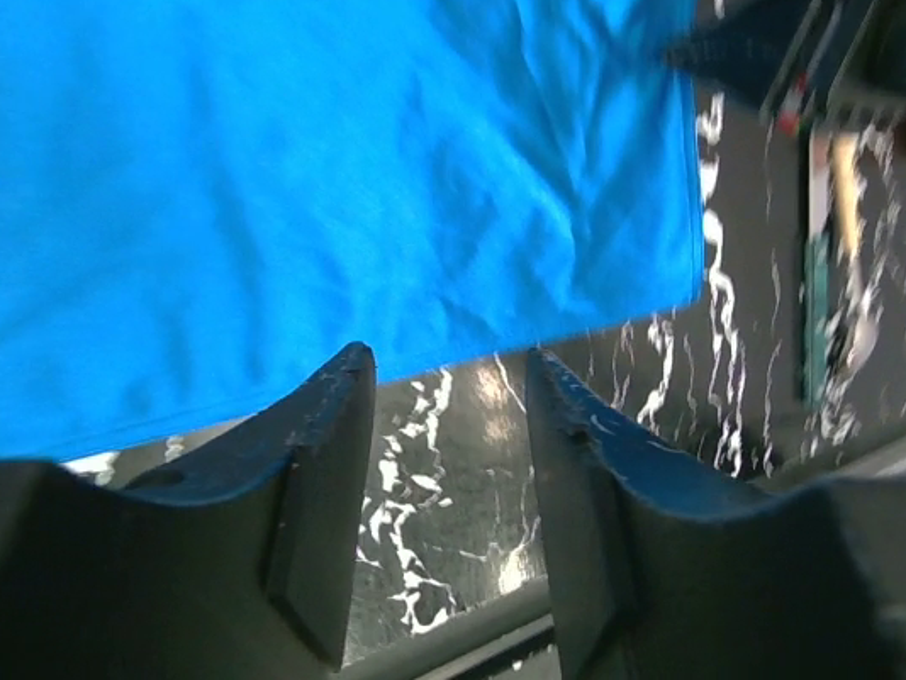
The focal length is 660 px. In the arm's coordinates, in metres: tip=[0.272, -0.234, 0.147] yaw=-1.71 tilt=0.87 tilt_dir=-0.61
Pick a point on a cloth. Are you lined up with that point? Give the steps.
Cloth: pixel (253, 119)
Where the gripper would land if lowered vertically: (294, 288)
Error right in the picture ≈ -0.015 m
Error up in the picture ≈ 0.067 m
Picture right, in the arm's axes = (cos(yaw), sin(yaw)) = (cos(-1.71), sin(-1.71)) = (-0.139, -0.990)
Picture up, in the arm's axes = (-sin(yaw), cos(yaw)) = (0.990, -0.139)
Move = error right × picture right + error up × picture up = -0.015 × (-0.139, -0.990) + 0.067 × (0.990, -0.139) = (0.068, 0.006) m
New position = tip + move = (0.272, -0.234) + (0.068, 0.006) = (0.340, -0.228) m
Distance to move = √(0.068² + 0.006²) = 0.068 m
Lined up (within 0.02 m)? 0.068 ≥ 0.02, so no
